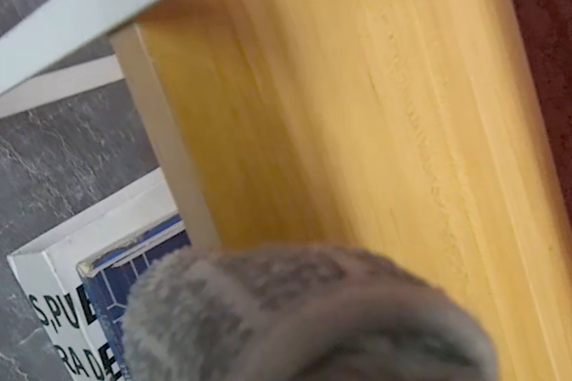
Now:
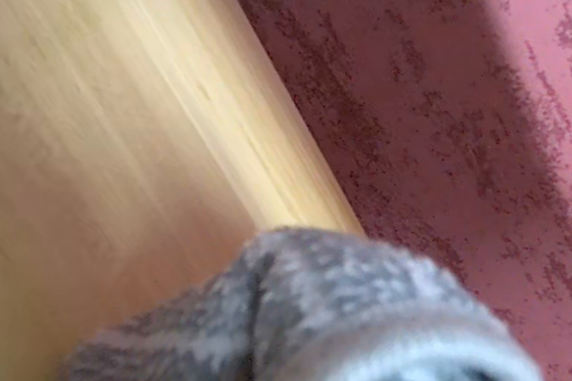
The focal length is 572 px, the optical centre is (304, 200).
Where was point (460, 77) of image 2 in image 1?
out of view
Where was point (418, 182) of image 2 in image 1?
out of view
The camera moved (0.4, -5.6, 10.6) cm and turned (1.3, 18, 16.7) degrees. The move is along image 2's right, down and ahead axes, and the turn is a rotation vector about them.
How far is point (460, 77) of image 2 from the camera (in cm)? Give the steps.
Match in image 1: out of view, so can't triangulate
Depth by eye ≈ 34.6 cm
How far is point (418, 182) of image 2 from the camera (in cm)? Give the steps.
Match in image 1: out of view, so can't triangulate
Depth by eye ≈ 38.9 cm
